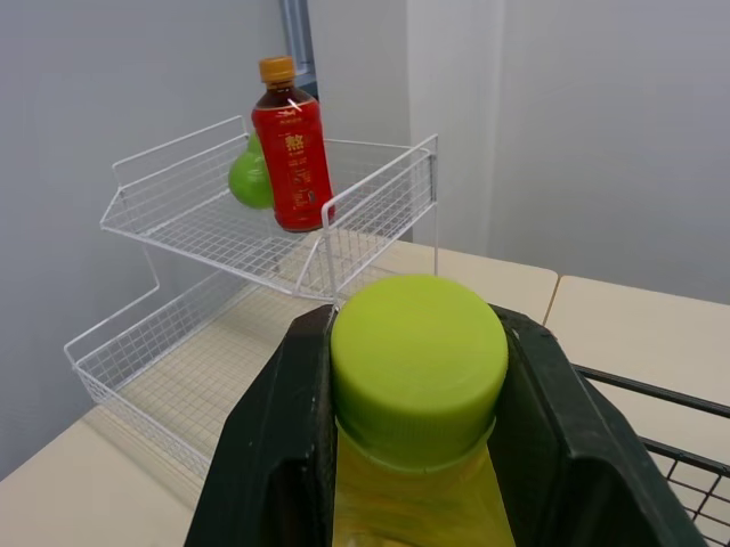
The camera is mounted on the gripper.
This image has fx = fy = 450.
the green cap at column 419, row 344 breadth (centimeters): 2.8
